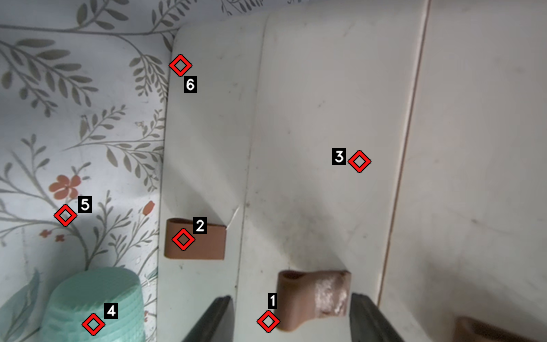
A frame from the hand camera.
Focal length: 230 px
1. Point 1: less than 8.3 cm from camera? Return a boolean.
false
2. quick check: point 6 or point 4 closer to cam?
point 4
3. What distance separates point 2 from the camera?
13.7 cm
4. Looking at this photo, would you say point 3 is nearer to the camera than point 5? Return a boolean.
true
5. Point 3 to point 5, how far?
15.4 cm
